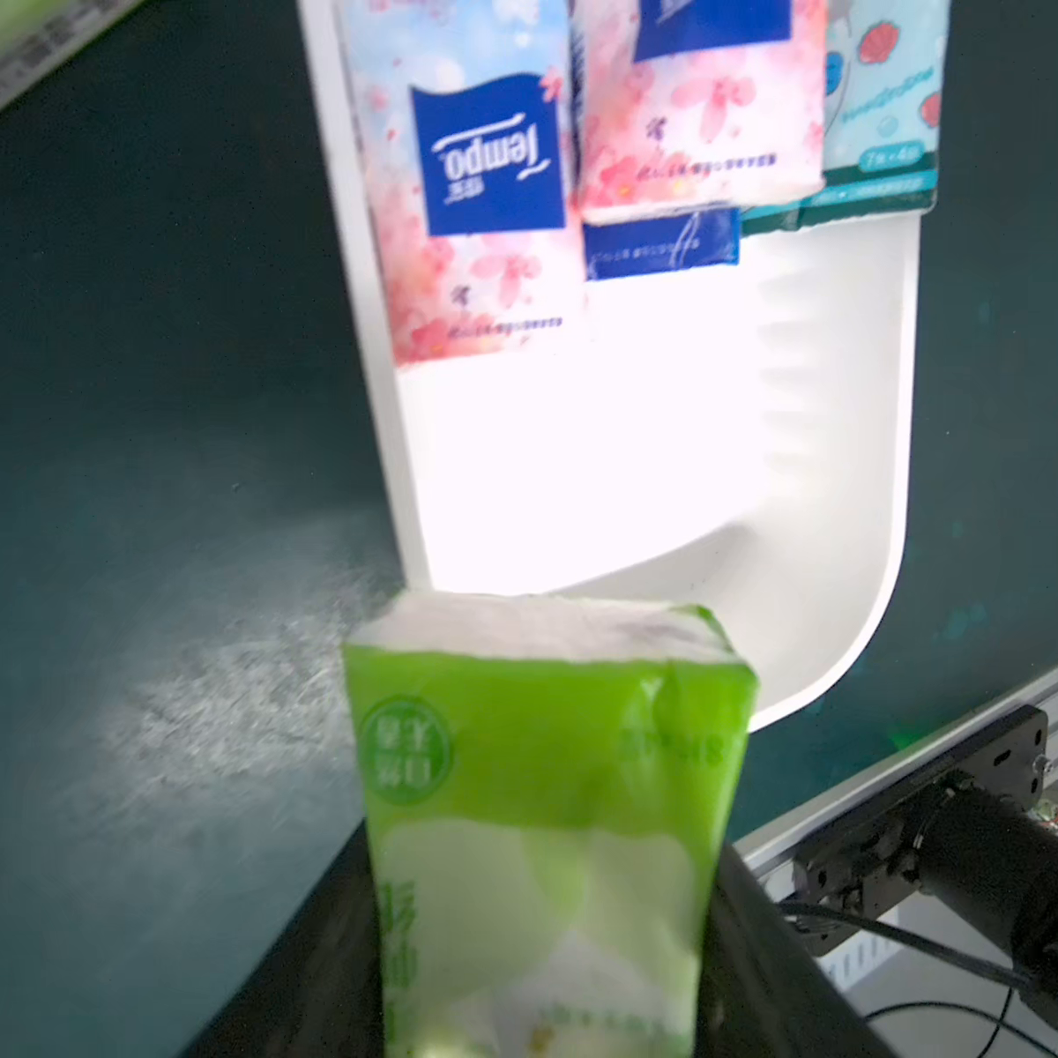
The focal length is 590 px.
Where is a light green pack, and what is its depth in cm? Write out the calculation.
Position in the image: (551, 721)
Endpoints: (367, 825), (726, 825)
Size in the image = 726 - 367 = 359 px
Real size: about 4.0 cm
Depth = focal length * real size / size in the image = 590 * 4.0 / 359 = 6.6 cm
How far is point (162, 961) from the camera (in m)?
0.20
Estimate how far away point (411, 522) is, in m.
0.13
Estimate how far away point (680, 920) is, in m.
0.07
